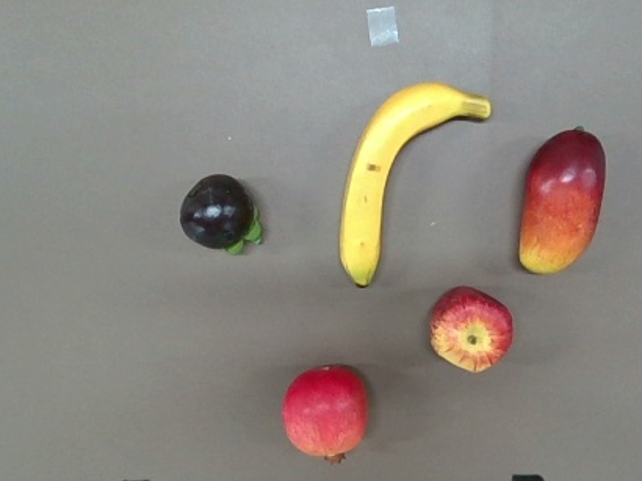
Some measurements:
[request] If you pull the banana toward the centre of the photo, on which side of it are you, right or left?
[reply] left
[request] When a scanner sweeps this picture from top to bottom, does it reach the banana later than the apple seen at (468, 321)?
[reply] no
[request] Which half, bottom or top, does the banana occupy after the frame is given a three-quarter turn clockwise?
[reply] top
